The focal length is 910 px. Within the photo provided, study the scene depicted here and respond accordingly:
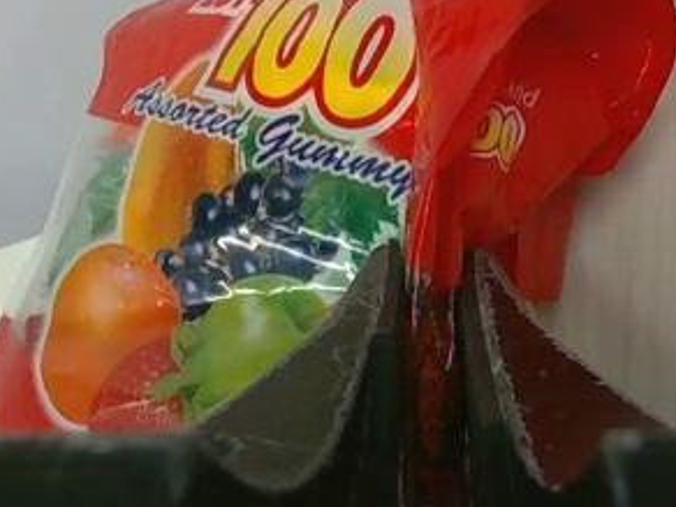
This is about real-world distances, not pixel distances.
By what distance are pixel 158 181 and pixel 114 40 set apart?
1.85 inches

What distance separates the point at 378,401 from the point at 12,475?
2.50 inches

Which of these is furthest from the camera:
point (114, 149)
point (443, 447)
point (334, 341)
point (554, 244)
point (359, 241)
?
point (114, 149)

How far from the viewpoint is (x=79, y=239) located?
19.3 cm

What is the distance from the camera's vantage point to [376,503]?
9.3cm

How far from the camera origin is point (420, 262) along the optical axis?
0.13 meters

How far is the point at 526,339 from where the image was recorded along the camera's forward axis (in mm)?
104

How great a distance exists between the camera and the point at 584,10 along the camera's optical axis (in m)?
0.16

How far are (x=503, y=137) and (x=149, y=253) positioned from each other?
73mm

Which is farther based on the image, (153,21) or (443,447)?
(153,21)

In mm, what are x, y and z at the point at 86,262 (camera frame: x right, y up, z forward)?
(-49, -1, 188)

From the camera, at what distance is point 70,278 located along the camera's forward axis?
19.1cm

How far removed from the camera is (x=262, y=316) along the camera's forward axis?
0.517ft

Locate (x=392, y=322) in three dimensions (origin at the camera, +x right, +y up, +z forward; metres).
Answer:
(0.007, -0.008, 0.114)

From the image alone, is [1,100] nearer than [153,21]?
No

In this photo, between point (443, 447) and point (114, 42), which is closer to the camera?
point (443, 447)

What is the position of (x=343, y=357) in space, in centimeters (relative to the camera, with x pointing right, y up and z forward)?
(0.1, -1.1, 10.1)

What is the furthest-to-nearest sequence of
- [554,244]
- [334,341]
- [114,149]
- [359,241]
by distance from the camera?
[114,149]
[554,244]
[359,241]
[334,341]

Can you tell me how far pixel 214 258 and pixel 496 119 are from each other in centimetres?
5.7

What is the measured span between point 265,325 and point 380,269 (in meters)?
0.03

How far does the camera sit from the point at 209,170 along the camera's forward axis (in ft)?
0.57

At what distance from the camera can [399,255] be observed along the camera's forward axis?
0.14 metres
